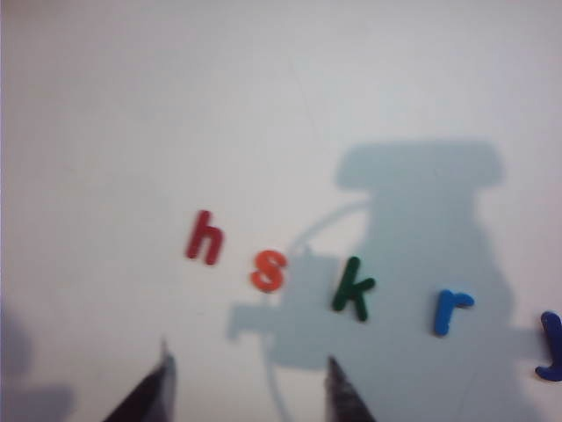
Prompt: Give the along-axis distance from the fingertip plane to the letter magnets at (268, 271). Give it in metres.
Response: 0.124

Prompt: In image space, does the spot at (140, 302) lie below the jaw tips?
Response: Nope

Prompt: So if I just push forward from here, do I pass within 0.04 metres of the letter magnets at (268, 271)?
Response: Nope

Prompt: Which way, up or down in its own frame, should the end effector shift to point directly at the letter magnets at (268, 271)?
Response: down

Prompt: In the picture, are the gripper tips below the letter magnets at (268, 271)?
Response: Yep

